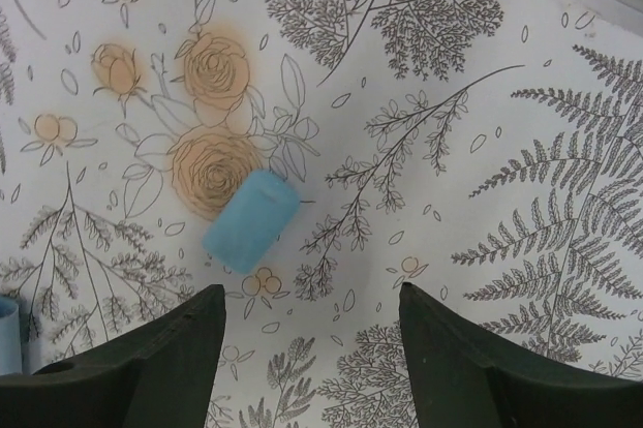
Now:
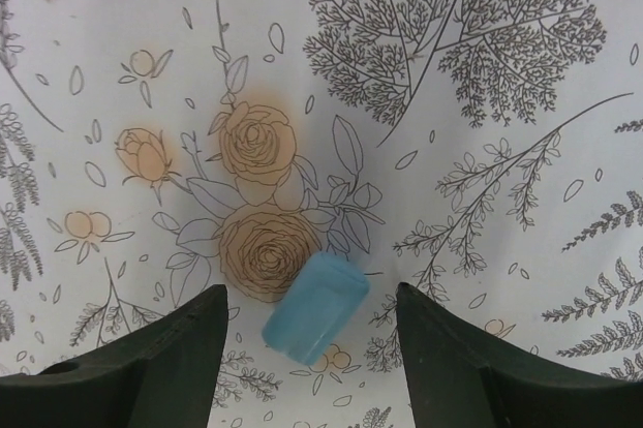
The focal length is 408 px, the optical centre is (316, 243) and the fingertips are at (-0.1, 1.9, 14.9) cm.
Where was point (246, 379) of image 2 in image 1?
[183, 297]
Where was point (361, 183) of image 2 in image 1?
[301, 116]
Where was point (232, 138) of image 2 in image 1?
[195, 63]
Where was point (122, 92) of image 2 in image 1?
[104, 11]
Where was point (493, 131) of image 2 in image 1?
[414, 84]
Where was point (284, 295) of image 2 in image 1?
[225, 206]
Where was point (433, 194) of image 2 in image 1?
[362, 134]
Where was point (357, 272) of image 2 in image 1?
[289, 188]
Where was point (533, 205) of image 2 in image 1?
[445, 153]
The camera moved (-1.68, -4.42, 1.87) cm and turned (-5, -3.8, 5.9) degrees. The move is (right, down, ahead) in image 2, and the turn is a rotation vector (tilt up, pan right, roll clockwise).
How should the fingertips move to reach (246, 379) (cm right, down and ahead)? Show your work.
Match in image 1: (183, 297)
Lens distortion: small
With the camera's turn undone = (183, 297) rotated by (5, 3.8, -5.9) degrees = (218, 272)
Parallax in y = 272 − 379 = -107 px
Pixels from centre = 272 − 243 = 29 px
Depth = (focal length × move down − pixels from centre × move ahead) ÷ parallax = (408 × (-4.42) − 29 × 1.87) ÷ (-107) = (-1803.36 − 54.23) ÷ (-107) = -1857.59 ÷ (-107) = 17.4 cm
Right of the camera = (x − centre x) × depth ÷ focal length = (246 − 316) × 17.4 ÷ 408 = -3.0 cm
Down from the camera = (y − centre y) × depth ÷ focal length = (379 − 243) × 17.4 ÷ 408 = 5.8 cm
Offset = (right, down, depth) − fingertips = (-3.0, 5.8, 17.4) − (-0.1, 1.9, 14.9) = (-2.9, 3.9, 2.5) cm
If I closed now, would that point be between the fingertips? no
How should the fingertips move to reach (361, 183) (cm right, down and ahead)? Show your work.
Match in image 1: (301, 116)
Lens distortion: small
With the camera's turn undone = (301, 116) rotated by (5, 3.8, -5.9) degrees = (313, 77)
Parallax in y = 77 − 183 = -106 px
Pixels from centre = 77 − 243 = -166 px
Depth = (focal length × move down − pixels from centre × move ahead) ÷ parallax = (408 × (-4.42) − (-166) × 1.87) ÷ (-106) = (-1803.36 − (-310.42)) ÷ (-106) = -1492.94 ÷ (-106) = 14.1 cm
Right of the camera = (x − centre x) × depth ÷ focal length = (361 − 316) × 14.1 ÷ 408 = 1.6 cm
Down from the camera = (y − centre y) × depth ÷ focal length = (183 − 243) × 14.1 ÷ 408 = -2.1 cm
Offset = (right, down, depth) − fingertips = (1.6, -2.1, 14.1) − (-0.1, 1.9, 14.9) = (1.7, -4.0, -0.8) cm
If I closed now, would that point be between the fingertips? no
